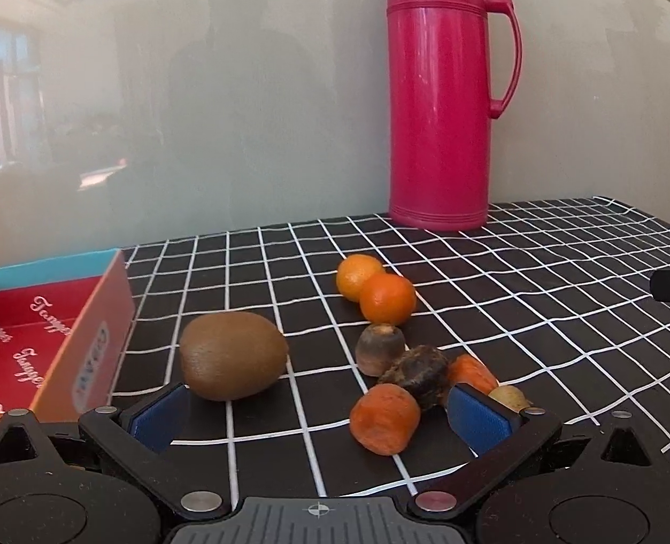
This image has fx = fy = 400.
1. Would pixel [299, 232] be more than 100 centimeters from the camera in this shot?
No.
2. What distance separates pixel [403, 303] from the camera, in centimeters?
26.3 centimeters.
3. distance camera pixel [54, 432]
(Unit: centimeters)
7.4 centimeters.
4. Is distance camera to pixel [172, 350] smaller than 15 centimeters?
No.
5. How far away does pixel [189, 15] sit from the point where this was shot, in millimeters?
401 millimeters.
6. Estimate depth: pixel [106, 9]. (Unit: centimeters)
36.4 centimeters.
